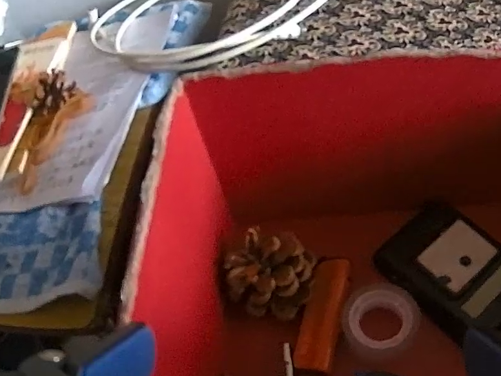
**Question:** For someone standing opposite the camera and facing it, is the pine cone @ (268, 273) to their left or right of the tape roll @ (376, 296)?
**Answer:** right

**Question:** Looking at this photo directly, which side of the picture is the tape roll on, left or right?
**Answer:** right

